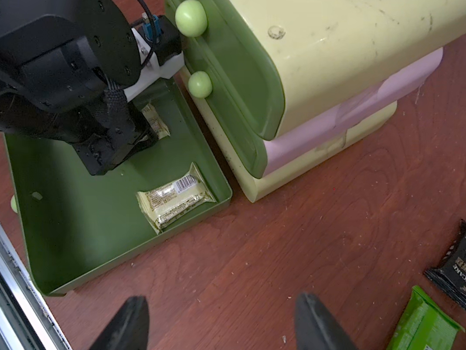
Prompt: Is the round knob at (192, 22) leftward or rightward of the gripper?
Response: Left, as far as I can tell.

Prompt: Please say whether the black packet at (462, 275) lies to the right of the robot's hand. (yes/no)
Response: Yes

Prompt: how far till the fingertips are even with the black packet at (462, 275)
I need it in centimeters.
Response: Still 16.1 centimeters.

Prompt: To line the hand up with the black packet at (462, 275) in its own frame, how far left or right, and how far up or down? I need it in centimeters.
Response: Go 25.0 centimeters right and 16.4 centimeters down.

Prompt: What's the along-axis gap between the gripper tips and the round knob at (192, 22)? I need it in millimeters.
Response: About 156 millimeters, forward only.

